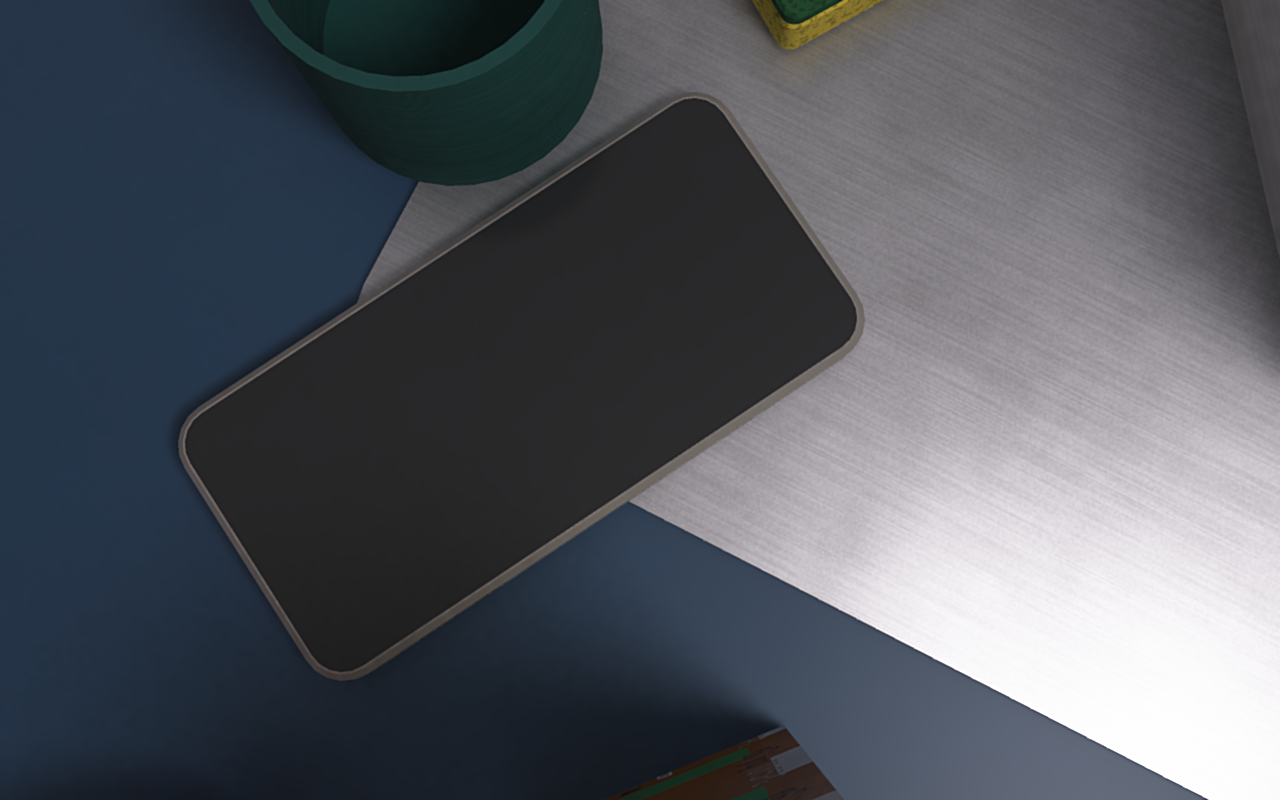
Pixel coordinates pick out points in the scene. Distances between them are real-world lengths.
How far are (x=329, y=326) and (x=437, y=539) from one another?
0.056 m

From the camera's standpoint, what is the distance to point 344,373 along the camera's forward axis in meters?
0.406

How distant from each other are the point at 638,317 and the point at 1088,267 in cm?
10.8

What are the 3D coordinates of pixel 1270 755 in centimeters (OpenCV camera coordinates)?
(14.5, 8.2, 39.9)

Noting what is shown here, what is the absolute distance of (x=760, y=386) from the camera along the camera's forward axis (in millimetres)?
403

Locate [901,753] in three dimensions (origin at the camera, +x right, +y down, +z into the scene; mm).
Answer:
(61, 82, 404)

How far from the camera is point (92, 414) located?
16.44 inches

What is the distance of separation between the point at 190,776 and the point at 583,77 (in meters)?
0.187

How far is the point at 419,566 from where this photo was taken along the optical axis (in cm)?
40.0

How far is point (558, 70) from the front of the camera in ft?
1.224

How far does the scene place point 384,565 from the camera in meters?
0.401

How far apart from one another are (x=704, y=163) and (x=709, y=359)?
0.153 feet

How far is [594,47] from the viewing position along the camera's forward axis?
0.399 metres

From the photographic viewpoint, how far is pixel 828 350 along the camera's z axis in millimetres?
404

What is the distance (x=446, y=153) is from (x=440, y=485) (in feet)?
0.251

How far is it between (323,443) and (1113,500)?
18.5cm

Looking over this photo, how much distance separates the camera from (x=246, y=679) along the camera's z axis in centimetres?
41.0

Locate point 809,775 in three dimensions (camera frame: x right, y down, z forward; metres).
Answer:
(0.029, 0.064, 0.297)
